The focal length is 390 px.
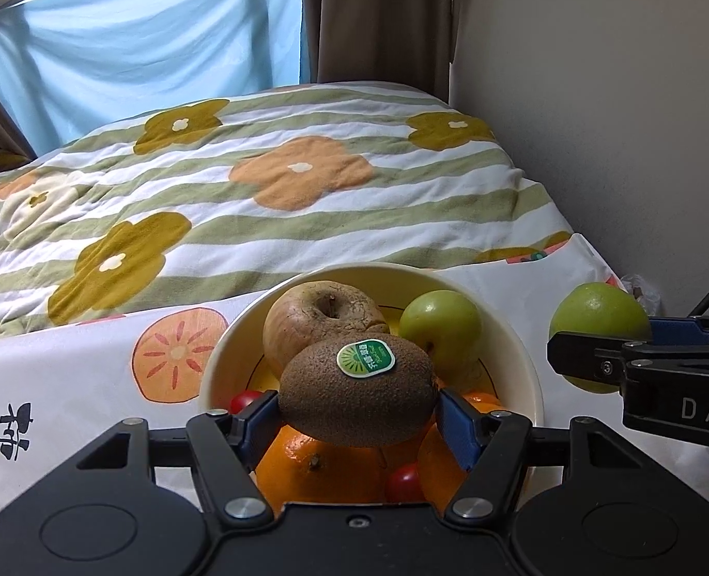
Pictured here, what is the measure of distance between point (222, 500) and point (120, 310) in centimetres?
55.1

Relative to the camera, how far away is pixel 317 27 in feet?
3.688

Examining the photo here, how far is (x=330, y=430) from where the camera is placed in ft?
0.427

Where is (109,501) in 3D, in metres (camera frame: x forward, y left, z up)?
(0.053, 0.046, -0.039)

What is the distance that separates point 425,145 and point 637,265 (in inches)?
21.92

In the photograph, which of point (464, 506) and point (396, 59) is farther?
point (396, 59)

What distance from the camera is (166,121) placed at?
0.962 m

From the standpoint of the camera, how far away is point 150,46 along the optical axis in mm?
1063

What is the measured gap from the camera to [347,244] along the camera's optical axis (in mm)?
620

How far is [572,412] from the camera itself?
0.231 m

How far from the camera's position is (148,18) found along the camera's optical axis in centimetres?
98.5

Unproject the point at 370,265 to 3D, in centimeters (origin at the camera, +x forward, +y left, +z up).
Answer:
(27.4, -1.1, 1.6)

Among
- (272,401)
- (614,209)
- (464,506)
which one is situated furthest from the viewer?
(614,209)

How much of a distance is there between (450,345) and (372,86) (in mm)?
1138

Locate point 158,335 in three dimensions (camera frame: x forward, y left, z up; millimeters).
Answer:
(275, 155, -36)

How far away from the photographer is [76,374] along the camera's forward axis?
0.247 metres

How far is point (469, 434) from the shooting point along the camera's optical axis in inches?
4.03

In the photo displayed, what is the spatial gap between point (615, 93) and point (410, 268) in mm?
741

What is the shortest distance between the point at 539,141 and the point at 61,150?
143.3 cm

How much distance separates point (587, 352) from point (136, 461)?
15.2 centimetres

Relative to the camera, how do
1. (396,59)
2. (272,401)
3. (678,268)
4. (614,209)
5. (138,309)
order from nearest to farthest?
(272,401), (138,309), (678,268), (614,209), (396,59)

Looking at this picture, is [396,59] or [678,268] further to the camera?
[396,59]

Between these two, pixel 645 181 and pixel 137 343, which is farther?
pixel 645 181
